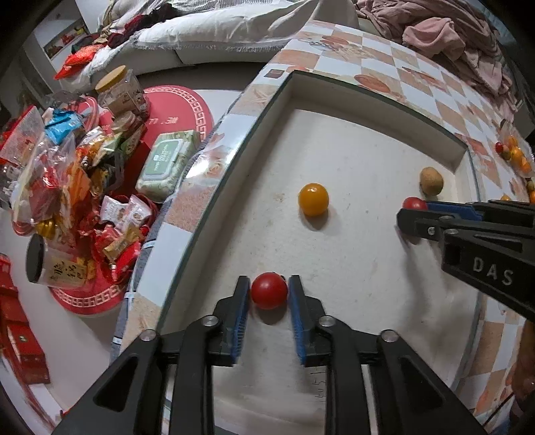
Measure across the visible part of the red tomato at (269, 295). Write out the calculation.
Real size ≈ 2.2 cm
Edges: (269, 272), (269, 310)
Size in pixels = 310 - 272 = 38 px
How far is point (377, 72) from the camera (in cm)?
21.7
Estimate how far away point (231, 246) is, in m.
0.140
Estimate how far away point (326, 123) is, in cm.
17.5
